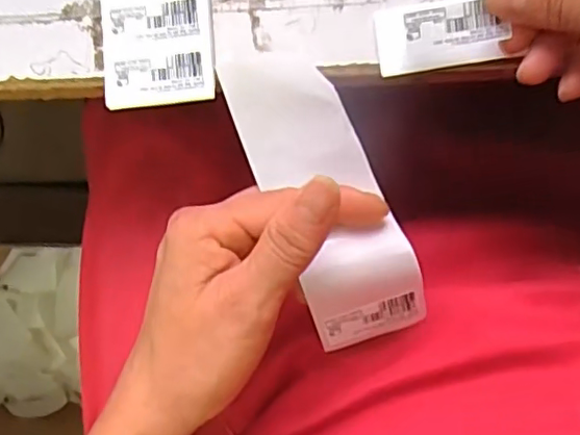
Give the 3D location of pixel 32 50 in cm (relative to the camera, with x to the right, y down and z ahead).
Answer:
(-13.0, -8.5, 30.9)

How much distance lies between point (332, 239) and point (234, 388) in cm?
7.7

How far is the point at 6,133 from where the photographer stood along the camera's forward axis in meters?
0.909

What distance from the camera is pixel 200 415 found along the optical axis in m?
0.240

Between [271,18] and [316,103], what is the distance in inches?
2.08

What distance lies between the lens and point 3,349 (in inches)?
40.58

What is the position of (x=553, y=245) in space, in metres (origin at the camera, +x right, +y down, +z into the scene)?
(0.137, 0.014, 0.326)

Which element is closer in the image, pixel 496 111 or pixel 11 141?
pixel 496 111

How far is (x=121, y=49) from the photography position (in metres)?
0.296

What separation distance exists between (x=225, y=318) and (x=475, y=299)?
0.433 ft

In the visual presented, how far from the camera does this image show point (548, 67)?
0.266 m

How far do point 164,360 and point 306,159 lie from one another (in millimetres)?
109

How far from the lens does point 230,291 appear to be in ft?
0.772

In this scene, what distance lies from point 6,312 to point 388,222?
36.86 inches

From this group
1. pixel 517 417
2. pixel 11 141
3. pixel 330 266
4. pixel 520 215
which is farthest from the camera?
pixel 11 141

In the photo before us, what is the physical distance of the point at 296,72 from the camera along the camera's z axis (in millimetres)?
287

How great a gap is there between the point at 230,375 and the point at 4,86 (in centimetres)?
19.3

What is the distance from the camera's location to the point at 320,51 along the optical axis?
0.299 metres

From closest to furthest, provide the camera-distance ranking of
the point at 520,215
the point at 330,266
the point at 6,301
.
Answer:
the point at 330,266 < the point at 520,215 < the point at 6,301

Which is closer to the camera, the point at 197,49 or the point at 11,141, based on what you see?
the point at 197,49

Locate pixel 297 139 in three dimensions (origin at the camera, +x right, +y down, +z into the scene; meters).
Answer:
(0.003, -0.035, 0.282)

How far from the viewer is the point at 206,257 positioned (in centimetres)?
24.4

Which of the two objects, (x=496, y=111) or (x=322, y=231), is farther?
(x=496, y=111)
